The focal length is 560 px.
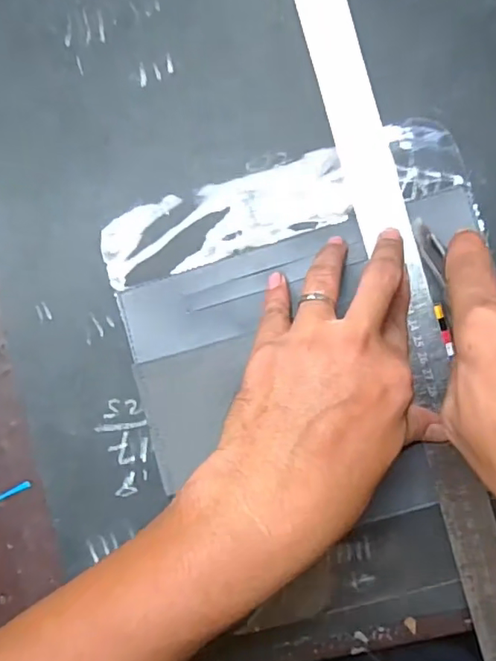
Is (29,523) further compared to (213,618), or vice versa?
(29,523)

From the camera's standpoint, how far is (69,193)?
1.175 feet

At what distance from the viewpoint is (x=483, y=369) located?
218mm

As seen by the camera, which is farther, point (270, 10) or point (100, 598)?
point (270, 10)

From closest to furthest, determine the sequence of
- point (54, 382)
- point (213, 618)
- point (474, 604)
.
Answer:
point (213, 618), point (474, 604), point (54, 382)

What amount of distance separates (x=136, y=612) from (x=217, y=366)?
152 millimetres

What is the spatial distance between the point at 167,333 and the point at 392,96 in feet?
0.64

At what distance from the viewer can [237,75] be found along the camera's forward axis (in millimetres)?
347

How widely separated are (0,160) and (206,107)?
0.436 ft

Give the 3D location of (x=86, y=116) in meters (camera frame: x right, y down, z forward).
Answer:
(-0.099, -0.132, 0.359)

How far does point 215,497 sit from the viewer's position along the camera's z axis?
0.23m

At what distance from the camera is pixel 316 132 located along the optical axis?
0.34 meters

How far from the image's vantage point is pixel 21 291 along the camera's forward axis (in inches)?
14.22

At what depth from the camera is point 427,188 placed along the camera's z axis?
1.082 feet

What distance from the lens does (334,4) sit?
34.0 cm

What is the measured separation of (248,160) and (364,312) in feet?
0.44

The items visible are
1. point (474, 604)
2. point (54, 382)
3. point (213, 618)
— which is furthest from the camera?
point (54, 382)

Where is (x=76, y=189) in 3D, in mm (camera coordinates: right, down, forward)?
(-106, -87, 358)

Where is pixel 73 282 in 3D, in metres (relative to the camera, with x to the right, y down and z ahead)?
(-0.108, -0.030, 0.358)

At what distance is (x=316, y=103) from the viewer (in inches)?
13.41

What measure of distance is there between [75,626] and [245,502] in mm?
90

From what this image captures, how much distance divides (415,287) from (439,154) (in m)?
0.08

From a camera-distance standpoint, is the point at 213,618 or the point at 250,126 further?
the point at 250,126
